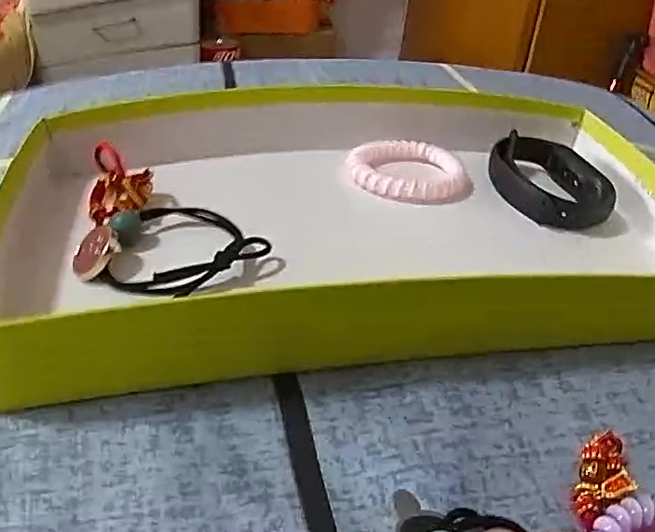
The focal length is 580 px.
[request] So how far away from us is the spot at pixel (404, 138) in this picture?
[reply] 28.2 centimeters.
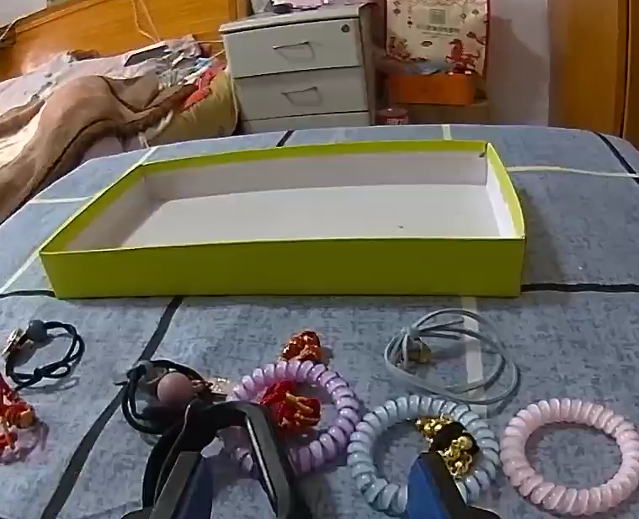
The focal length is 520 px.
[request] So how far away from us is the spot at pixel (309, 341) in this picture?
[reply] 22.3 centimeters.
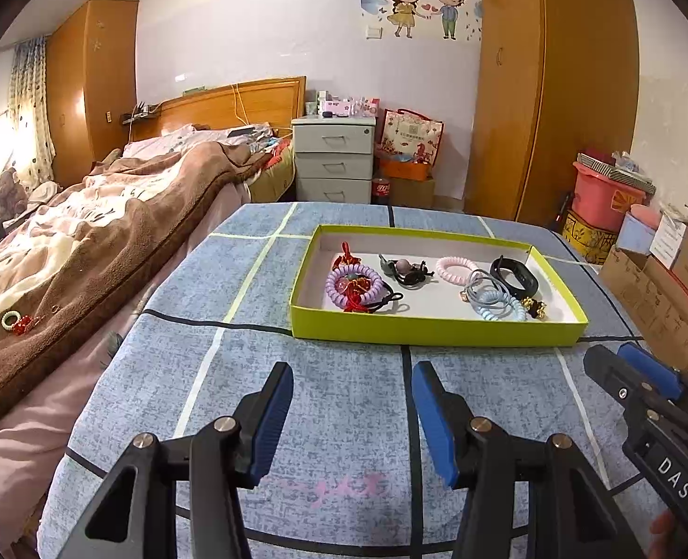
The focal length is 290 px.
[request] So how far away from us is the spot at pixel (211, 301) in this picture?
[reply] 26.2 centimeters.
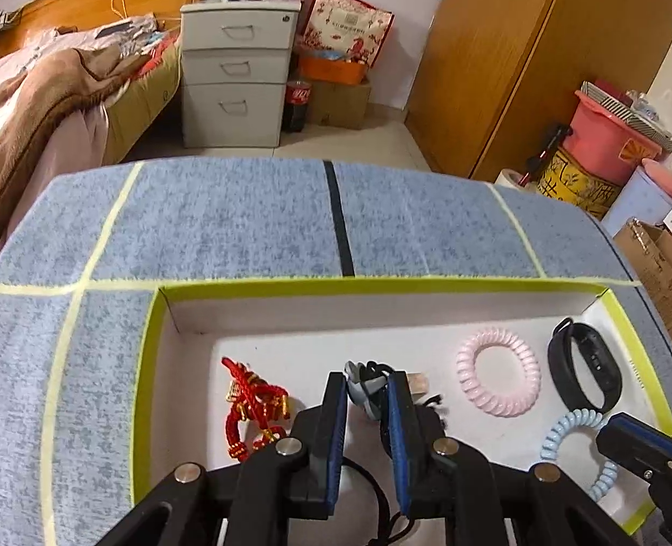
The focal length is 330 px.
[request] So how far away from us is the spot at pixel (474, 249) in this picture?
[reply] 21.8 centimeters.
